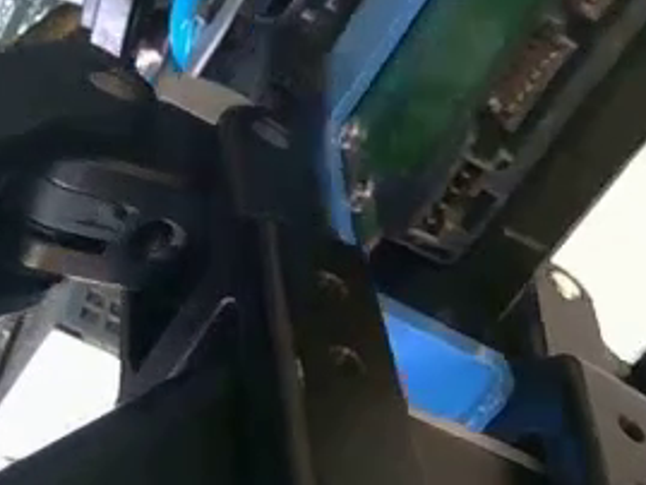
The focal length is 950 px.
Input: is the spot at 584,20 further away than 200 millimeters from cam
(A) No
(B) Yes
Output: A
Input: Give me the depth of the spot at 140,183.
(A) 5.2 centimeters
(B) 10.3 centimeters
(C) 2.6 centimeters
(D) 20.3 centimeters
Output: B
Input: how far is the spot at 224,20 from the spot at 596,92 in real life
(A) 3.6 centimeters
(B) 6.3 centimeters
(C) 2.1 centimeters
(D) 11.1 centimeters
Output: D
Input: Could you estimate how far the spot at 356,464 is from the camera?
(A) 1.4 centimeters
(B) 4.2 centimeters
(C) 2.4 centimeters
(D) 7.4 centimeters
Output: D
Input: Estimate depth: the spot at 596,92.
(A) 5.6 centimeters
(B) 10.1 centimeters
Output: B
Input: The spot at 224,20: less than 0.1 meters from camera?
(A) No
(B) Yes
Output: A
